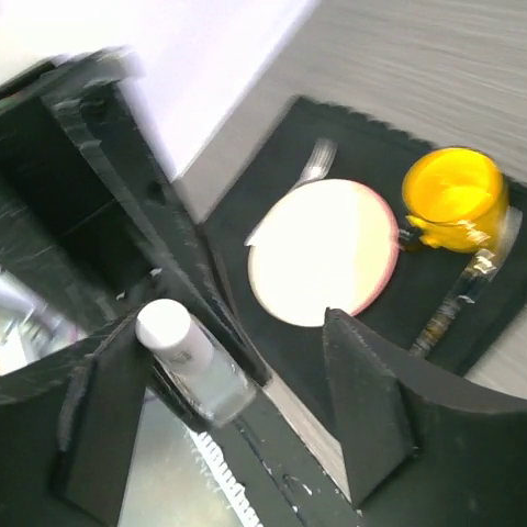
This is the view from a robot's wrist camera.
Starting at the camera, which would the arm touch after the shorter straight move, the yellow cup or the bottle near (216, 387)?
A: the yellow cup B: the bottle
B
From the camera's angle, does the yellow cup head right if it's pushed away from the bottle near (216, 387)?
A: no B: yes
B
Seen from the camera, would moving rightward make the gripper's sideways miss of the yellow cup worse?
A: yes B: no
B
